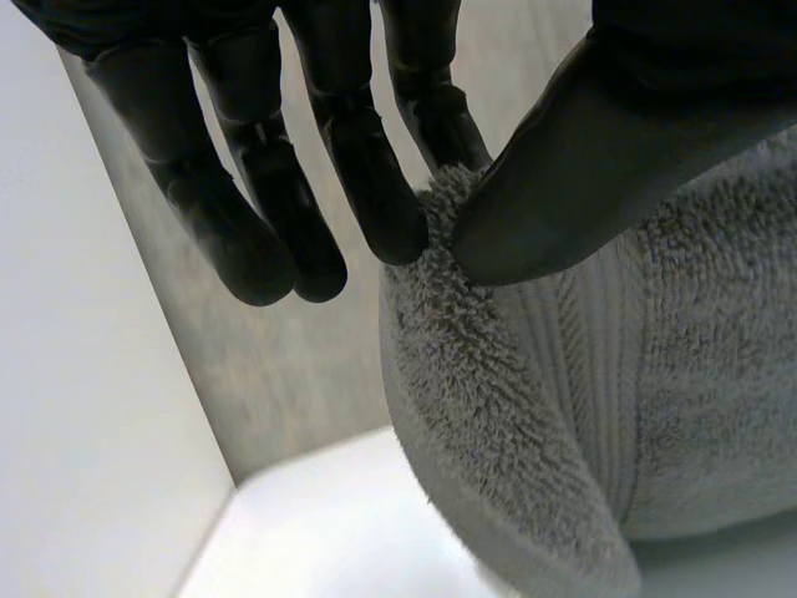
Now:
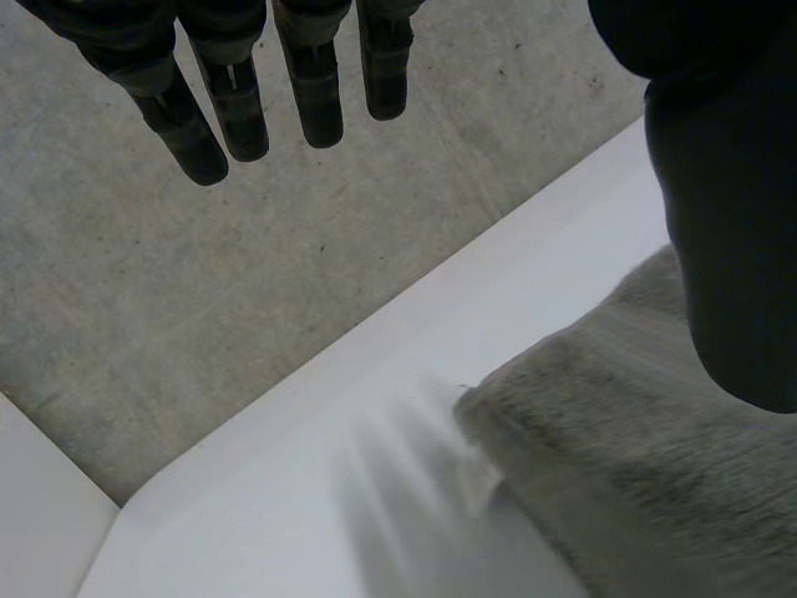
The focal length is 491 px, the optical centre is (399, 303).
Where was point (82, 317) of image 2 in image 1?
[258, 324]
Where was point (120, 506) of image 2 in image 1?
[235, 485]
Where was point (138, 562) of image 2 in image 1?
[254, 546]
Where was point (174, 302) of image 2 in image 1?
[330, 333]
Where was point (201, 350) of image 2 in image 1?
[337, 378]
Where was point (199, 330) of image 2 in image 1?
[341, 362]
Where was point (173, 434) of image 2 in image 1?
[293, 440]
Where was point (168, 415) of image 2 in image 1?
[294, 423]
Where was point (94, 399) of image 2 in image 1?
[244, 391]
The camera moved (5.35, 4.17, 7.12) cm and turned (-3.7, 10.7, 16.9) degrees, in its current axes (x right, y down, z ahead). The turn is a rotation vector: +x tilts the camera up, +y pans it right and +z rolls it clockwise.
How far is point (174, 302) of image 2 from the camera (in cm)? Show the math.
In image 1: (330, 333)
Lens distortion: small
With the camera's turn undone = (330, 333) rotated by (3.7, -10.7, -16.9) degrees = (242, 336)
Parallax in x = 242 − 174 = 68 px
Pixels from centre = 242 − 399 = -157 px
Depth = (focal length × move right − pixels from centre × move ahead) / parallax = (491 × 5.35 − (-157) × 7.12) / 68 = (2626.85 − (-1117.84)) / 68 = 3744.69 / 68 = 55.1 cm
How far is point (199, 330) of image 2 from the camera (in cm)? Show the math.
In image 1: (341, 362)
Lens distortion: small
With the camera's turn undone = (341, 362) rotated by (3.7, -10.7, -16.9) degrees = (263, 360)
Parallax in x = 263 − 199 = 64 px
Pixels from centre = 263 − 399 = -136 px
Depth = (focal length × move right − pixels from centre × move ahead) / parallax = (491 × 5.35 − (-136) × 7.12) / 64 = (2626.85 − (-968.32)) / 64 = 3595.17 / 64 = 56.2 cm
